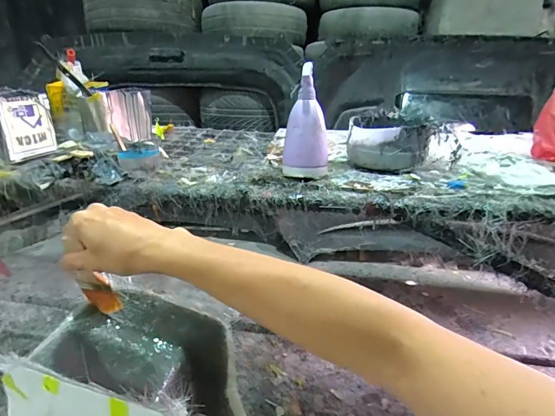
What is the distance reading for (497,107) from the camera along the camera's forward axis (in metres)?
1.55

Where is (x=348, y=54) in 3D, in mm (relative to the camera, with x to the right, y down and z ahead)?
(309, -674, 1641)

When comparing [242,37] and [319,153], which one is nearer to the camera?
[319,153]

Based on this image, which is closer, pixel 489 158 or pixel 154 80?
pixel 489 158

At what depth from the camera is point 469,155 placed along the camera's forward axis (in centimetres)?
92.3

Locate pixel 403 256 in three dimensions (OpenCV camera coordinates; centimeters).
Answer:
(59.5, 22.9, 178.1)

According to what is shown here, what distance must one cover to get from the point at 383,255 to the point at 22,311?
1568 millimetres

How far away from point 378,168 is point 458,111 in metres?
1.08

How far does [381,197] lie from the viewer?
2.096 ft

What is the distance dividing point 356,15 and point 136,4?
1083 millimetres

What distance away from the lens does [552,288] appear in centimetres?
61.8

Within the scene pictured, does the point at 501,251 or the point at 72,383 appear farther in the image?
the point at 501,251

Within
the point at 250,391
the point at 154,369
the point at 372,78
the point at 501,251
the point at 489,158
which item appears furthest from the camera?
the point at 372,78

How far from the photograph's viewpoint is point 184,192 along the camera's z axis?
0.67 meters

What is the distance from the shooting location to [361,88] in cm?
168.3

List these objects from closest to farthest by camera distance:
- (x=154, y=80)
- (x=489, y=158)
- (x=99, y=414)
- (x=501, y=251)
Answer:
(x=99, y=414), (x=501, y=251), (x=489, y=158), (x=154, y=80)

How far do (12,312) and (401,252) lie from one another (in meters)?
1.68

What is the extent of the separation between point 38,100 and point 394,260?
1.55m

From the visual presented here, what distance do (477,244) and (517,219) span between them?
0.07m

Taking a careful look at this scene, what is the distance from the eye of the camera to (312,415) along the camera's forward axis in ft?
3.48

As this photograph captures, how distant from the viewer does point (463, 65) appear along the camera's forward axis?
5.105 feet

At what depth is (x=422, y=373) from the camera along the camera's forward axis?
9.78 inches

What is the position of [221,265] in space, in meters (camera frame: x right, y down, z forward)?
(-0.049, 0.050, 0.320)
